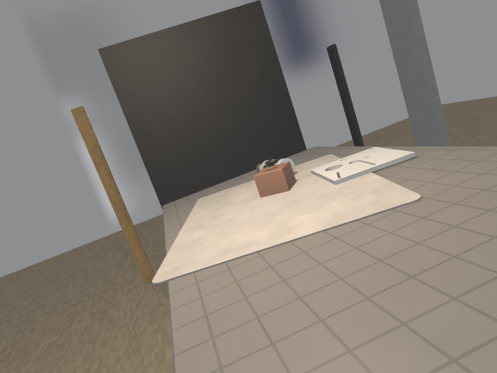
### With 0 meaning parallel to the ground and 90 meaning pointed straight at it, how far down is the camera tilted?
Around 11 degrees.

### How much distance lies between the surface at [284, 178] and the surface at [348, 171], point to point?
Around 12.7 cm.

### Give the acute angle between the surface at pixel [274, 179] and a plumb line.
Around 0 degrees.

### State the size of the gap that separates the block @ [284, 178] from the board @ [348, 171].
Around 4.5 cm.

